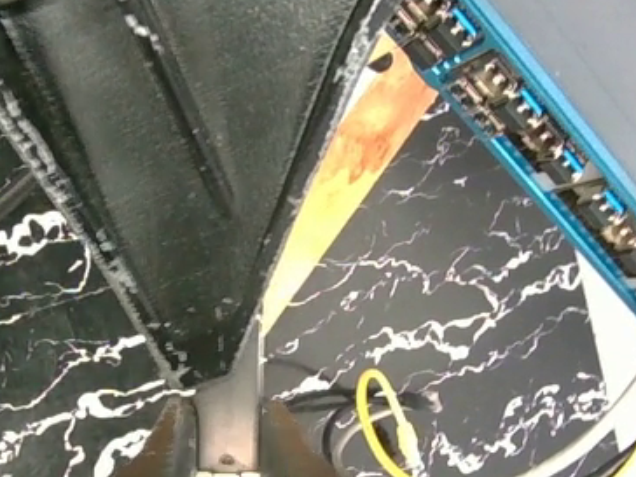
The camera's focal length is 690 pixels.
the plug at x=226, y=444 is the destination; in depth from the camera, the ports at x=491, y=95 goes closer
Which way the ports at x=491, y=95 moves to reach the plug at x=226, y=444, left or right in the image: left.
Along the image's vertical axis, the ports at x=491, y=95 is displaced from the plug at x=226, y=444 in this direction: up.
